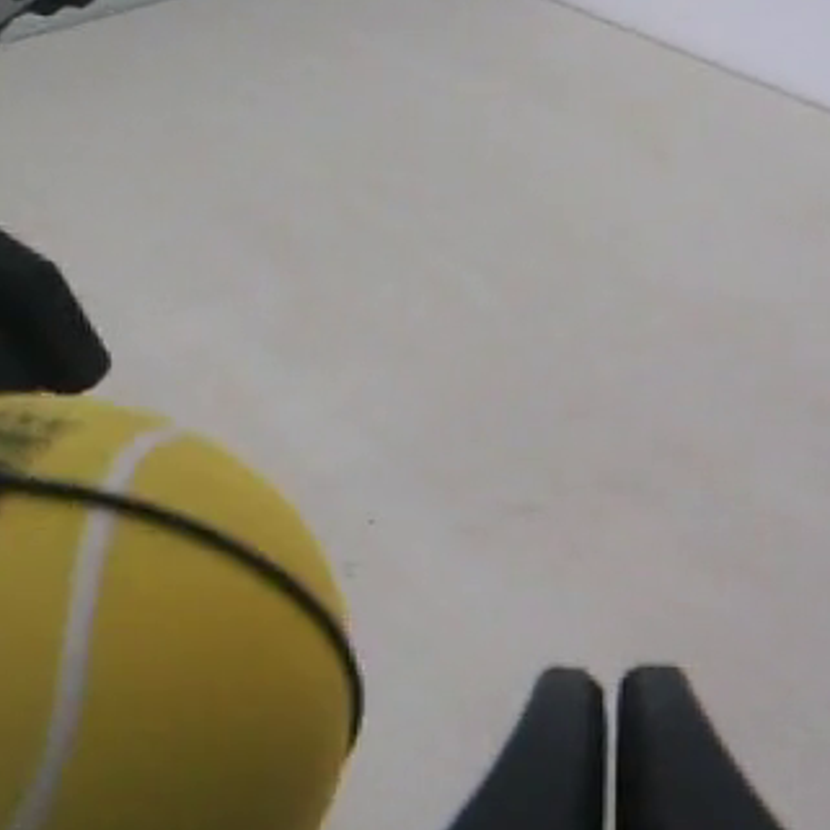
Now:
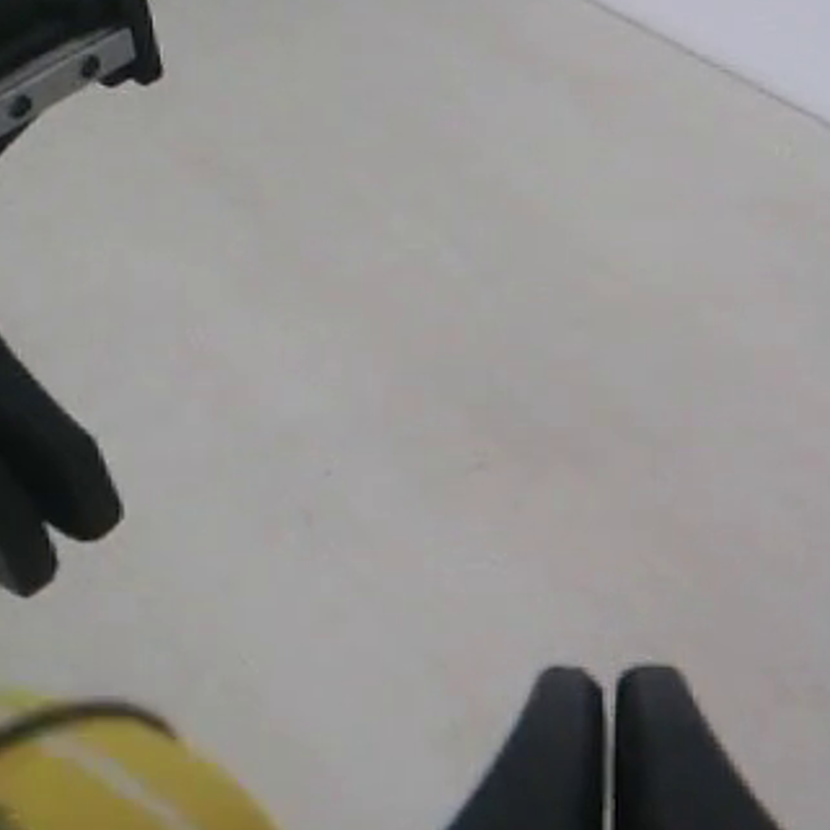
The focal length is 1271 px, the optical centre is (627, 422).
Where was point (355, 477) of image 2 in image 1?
[382, 513]
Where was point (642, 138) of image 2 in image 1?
[674, 155]
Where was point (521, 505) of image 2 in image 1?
[555, 532]
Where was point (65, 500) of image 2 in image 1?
moved
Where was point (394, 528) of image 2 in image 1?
[423, 564]
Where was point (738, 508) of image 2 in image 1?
[786, 521]
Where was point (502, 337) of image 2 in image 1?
[534, 362]
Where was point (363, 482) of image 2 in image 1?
[390, 518]
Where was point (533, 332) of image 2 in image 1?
[566, 355]
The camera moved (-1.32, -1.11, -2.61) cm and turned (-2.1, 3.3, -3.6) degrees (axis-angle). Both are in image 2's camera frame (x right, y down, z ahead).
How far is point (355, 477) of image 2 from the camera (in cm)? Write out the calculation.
Match in image 1: (382, 513)
Lens distortion: small
Corrected for the turn = (382, 513) rotated by (2.1, -3.3, 3.6) degrees = (302, 449)
Shift in x = 302 - 355 = -53 px
Pixels from centre = 302 - 627 = -325 px
Depth = (focal length * move right - pixels from centre * move ahead) / shift = (1271 * (-1.32) - (-325) * (-2.61)) / (-53) = (-1677.72 - 848.25) / (-53) = -2525.97 / (-53) = 47.7 cm
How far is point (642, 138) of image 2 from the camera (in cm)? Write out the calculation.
Match in image 1: (674, 155)
Lens distortion: small
Corrected for the turn = (674, 155) rotated by (2.1, -3.3, 3.6) degrees = (619, 107)
Shift in y = 107 - 138 = -31 px
Pixels from centre = 107 - 422 = -315 px
Depth = (focal length * move down - pixels from centre * move ahead) / shift = (1271 * (-1.11) - (-315) * (-2.61)) / (-31) = (-1410.81 - 822.15) / (-31) = -2232.96 / (-31) = 72.0 cm
